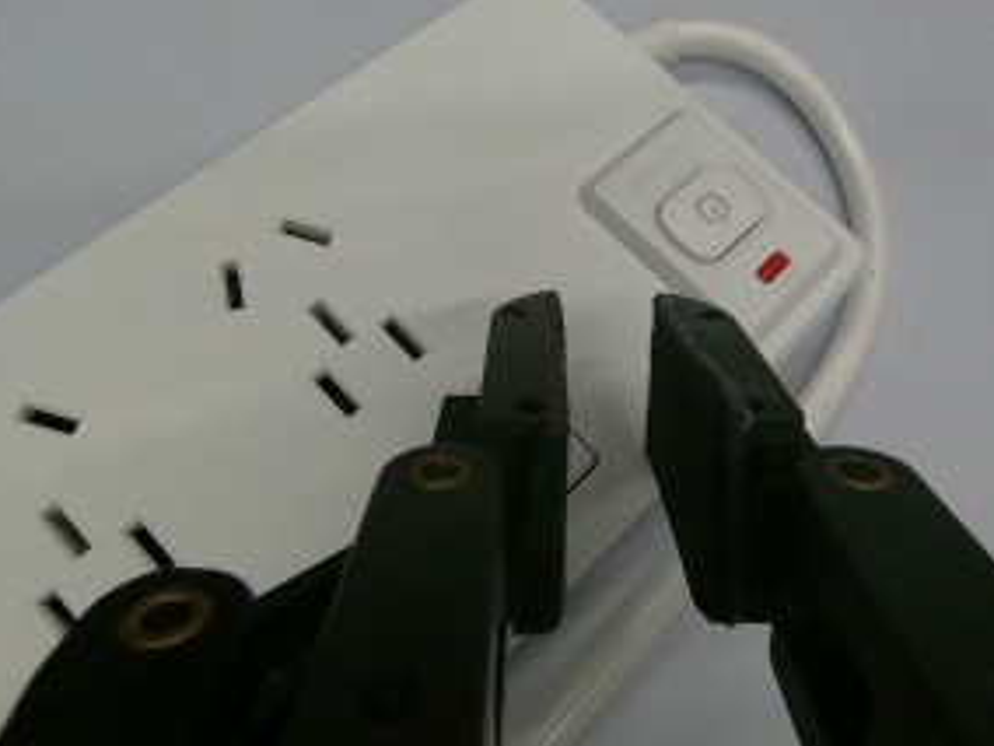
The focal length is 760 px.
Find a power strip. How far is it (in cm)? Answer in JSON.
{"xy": [159, 418], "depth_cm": 10.5}
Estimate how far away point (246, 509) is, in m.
0.103
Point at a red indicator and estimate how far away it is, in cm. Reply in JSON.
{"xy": [778, 264], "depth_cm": 12.5}
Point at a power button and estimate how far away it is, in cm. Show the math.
Pixel: (708, 215)
Opposite edges: (682, 182), (741, 241)
Apparent size = √((741 − 682)² + (241 − 182)²) = 83 px
Physical size ≈ 1.4 cm
Distance = focal length × physical size ÷ apparent size = 760 × 1.4 ÷ 83 = 12.8 cm
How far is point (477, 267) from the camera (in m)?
0.120
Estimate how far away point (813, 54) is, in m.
0.177
